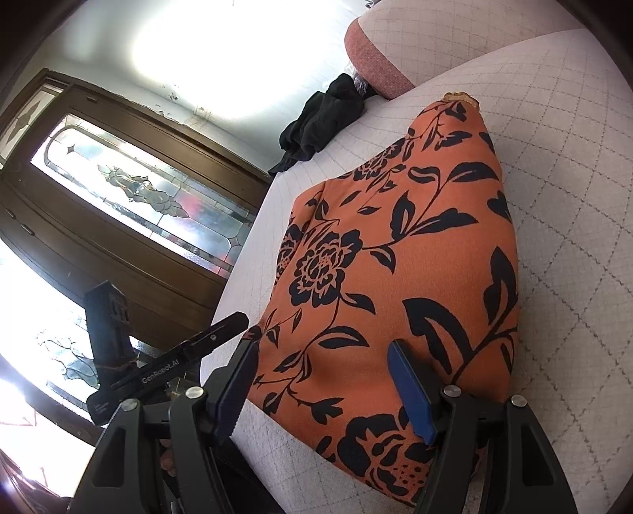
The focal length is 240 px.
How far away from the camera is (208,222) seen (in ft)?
3.47

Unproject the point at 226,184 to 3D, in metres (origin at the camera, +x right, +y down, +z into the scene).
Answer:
(-0.477, -0.470, 1.107)

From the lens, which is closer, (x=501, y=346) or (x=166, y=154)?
(x=501, y=346)

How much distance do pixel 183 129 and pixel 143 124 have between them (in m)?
0.24

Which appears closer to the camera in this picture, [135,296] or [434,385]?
[434,385]

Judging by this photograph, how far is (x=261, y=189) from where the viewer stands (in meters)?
1.22

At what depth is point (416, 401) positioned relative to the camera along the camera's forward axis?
77 mm

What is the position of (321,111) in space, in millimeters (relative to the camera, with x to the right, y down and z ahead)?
(0, -428, 522)

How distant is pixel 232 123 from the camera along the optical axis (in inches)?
39.91

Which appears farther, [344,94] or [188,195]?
[188,195]

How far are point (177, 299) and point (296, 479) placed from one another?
37.46 inches

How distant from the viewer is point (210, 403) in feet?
0.23

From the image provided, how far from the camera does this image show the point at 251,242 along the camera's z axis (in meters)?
0.75

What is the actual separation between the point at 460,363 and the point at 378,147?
1.362 feet

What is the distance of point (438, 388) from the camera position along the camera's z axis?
7.6cm

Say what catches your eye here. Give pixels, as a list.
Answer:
- garment (396, 245)

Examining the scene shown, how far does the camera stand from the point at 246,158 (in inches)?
45.68
